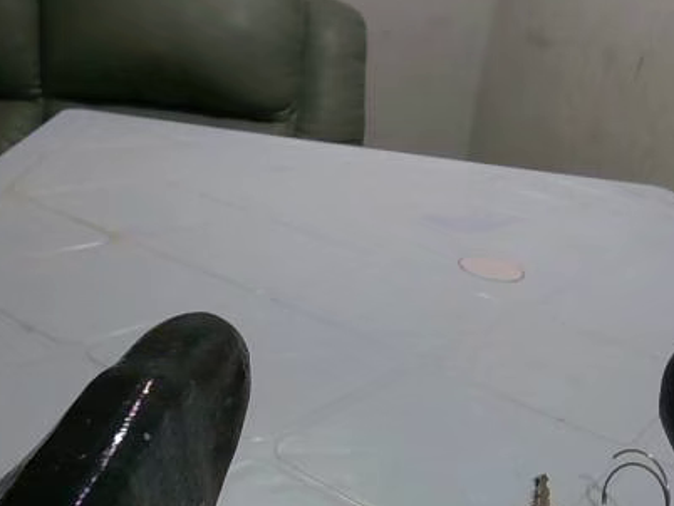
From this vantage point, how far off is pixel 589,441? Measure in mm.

296

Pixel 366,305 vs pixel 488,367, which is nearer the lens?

pixel 488,367

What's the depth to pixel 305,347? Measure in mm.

356

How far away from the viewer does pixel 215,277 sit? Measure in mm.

427

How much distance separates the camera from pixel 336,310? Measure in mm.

402

